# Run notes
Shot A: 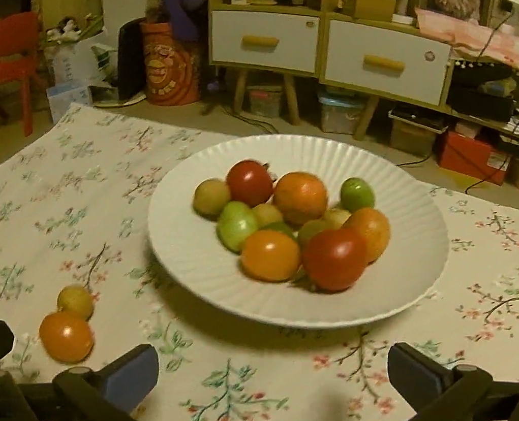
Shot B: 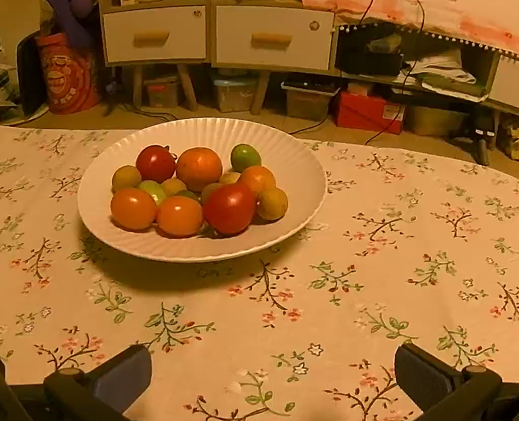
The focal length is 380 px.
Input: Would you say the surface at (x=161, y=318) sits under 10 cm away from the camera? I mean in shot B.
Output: Nope.
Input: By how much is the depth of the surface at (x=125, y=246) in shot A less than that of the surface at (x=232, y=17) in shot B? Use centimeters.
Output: 78.9 cm.
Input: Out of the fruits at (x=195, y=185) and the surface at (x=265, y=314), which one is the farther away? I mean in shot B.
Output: The fruits at (x=195, y=185).
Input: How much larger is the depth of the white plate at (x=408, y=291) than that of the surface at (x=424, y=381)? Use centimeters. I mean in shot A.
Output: 10.2 cm.
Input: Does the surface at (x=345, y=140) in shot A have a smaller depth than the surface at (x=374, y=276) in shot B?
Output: Nope.
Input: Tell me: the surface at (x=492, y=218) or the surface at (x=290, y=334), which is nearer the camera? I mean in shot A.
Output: The surface at (x=290, y=334).
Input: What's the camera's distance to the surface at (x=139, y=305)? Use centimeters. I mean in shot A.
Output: 23.4 cm.
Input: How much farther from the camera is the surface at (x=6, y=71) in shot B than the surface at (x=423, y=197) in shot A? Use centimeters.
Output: 104.8 cm.
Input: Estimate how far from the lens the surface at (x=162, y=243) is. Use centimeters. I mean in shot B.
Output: 26.8 cm.
